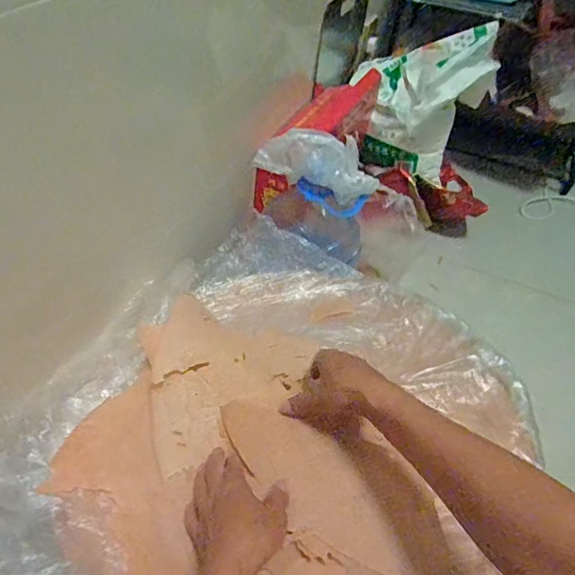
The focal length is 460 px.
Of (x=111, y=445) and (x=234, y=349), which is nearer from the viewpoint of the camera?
(x=111, y=445)

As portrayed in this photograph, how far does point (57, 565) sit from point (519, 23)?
57.62 inches

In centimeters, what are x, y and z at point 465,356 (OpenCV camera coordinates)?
(23.2, 9.6, 62.8)

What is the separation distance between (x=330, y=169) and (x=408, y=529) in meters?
0.492

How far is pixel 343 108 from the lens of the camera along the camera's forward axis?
1.084 m

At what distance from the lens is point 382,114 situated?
3.653 feet

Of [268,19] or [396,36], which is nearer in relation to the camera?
[268,19]

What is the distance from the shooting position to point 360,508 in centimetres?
45.7

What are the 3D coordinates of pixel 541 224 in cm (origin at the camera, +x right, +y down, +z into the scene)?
(75.3, -17.5, 150.5)

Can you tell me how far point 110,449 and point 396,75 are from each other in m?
1.008

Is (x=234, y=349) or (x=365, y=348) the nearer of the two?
(x=234, y=349)

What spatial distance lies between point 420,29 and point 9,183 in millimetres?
1234

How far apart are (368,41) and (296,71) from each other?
0.249 meters

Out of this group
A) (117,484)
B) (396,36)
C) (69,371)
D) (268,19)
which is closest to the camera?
(117,484)

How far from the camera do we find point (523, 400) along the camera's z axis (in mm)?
581

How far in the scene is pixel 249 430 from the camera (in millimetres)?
520

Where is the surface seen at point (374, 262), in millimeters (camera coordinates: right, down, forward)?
(179, -46, 1012)

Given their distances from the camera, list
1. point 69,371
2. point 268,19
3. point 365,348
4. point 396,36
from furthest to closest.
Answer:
1. point 396,36
2. point 268,19
3. point 365,348
4. point 69,371

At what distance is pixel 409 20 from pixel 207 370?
1285 mm

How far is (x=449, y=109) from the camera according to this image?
1.099m

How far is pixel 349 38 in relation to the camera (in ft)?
3.910

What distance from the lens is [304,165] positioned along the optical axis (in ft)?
2.390

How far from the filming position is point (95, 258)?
67.2 centimetres
